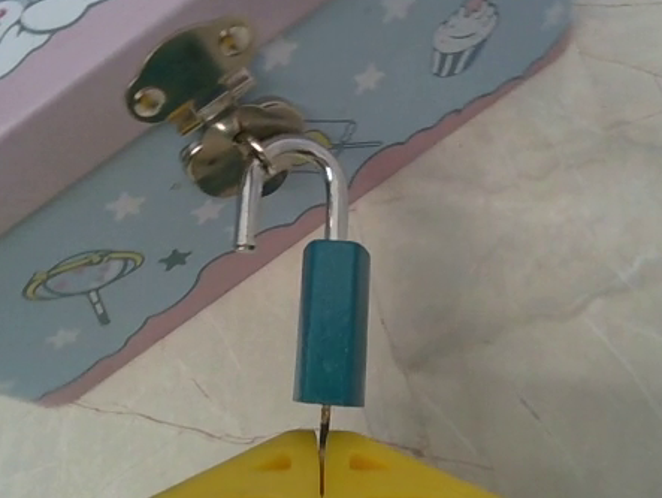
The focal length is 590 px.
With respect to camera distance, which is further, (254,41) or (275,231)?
(275,231)

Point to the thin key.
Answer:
(323,423)

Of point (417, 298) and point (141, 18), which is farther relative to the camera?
point (417, 298)

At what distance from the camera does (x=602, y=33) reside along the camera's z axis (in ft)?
0.476

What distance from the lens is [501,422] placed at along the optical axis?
116 millimetres

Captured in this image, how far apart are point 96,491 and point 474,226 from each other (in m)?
0.106

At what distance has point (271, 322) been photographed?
0.456 feet

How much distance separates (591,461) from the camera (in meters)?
0.109

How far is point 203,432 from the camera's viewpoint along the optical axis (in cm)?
13.3

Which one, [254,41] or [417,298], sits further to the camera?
[417,298]

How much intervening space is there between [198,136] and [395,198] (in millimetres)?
60

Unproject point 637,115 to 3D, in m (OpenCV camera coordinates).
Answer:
(0.069, -0.030, 0.134)

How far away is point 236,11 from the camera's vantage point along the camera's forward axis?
0.084m

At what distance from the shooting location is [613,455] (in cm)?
10.8

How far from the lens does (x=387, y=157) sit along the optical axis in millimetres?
138

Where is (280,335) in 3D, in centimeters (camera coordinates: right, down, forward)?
(-1.2, 2.0, 13.7)

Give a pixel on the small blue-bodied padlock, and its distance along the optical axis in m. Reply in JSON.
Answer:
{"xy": [332, 325], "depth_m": 0.092}

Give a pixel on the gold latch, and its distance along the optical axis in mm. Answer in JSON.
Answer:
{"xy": [193, 69], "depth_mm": 86}

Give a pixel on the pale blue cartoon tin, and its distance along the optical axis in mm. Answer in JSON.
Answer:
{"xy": [23, 32], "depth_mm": 86}

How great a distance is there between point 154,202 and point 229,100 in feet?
0.085

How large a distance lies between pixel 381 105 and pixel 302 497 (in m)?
0.080
